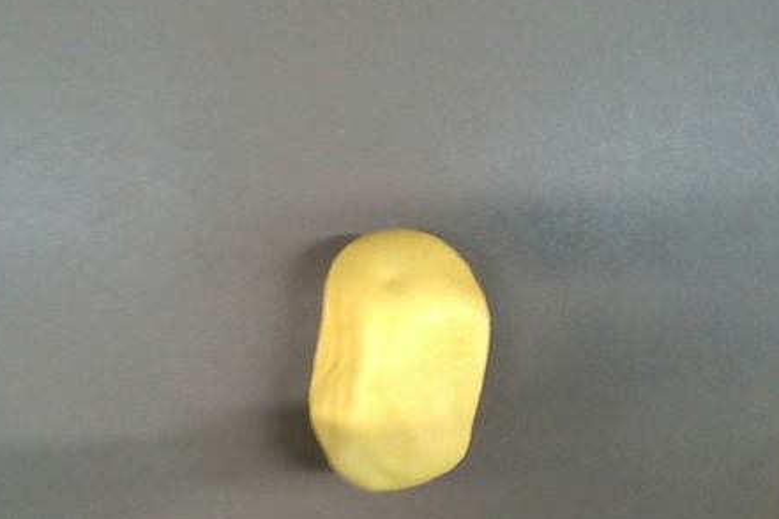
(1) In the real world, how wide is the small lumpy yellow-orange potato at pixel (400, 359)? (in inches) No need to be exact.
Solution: Around 2in, I'd say.
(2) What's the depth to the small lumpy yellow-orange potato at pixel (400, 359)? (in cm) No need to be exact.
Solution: It's 22cm away.
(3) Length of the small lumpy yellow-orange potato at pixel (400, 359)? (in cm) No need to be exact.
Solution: About 9cm, I think.
